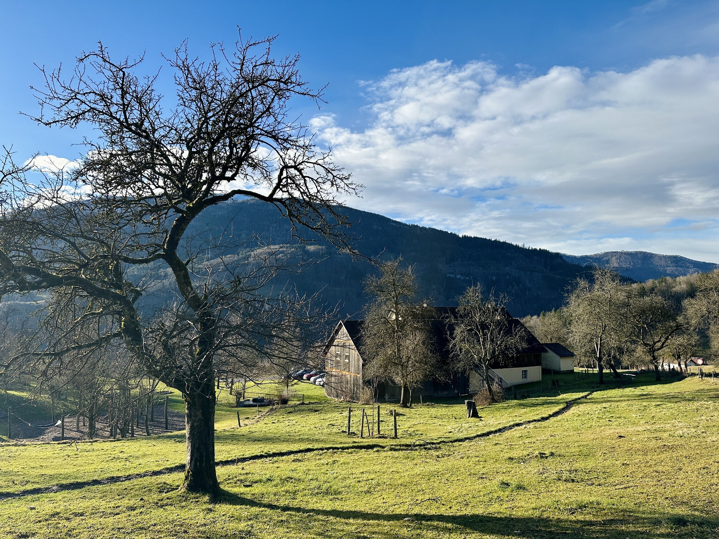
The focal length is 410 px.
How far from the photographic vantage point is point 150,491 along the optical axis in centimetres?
1210

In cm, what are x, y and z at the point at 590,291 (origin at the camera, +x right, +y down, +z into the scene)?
(2498, 241, 4447)

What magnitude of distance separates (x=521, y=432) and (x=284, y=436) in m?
12.2

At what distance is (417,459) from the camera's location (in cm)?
1536

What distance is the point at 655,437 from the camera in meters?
15.2

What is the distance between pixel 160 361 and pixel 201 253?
356 cm

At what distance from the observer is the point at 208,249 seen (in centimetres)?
958

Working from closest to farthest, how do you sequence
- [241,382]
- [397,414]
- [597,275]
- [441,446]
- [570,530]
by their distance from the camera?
[570,530] → [241,382] → [441,446] → [397,414] → [597,275]

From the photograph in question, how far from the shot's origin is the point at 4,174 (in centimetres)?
771

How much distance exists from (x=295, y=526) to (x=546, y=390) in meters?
40.0

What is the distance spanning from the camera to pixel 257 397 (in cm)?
4569

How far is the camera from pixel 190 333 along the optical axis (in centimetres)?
1076

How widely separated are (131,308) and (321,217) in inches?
191

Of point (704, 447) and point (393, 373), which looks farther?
point (393, 373)

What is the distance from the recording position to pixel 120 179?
324 inches

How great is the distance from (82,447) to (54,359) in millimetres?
17588

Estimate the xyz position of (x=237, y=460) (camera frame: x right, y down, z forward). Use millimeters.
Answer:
(-4850, 7607, 16406)

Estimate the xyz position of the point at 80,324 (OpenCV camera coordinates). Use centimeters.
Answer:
(-615, 122, 908)

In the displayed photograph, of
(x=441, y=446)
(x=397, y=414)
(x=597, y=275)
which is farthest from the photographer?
(x=597, y=275)

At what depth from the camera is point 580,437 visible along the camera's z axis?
16875mm

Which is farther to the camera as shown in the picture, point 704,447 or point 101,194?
point 704,447

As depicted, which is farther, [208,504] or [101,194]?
[208,504]

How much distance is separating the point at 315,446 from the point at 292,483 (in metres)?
6.27
